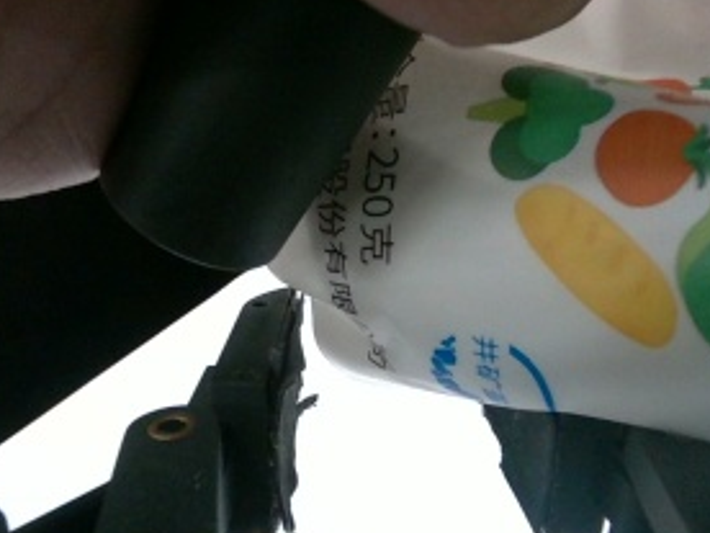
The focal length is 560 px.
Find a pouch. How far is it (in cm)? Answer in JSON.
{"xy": [621, 235], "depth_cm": 6.1}
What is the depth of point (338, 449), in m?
0.29
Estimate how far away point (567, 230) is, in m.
0.06
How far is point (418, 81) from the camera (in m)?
0.07
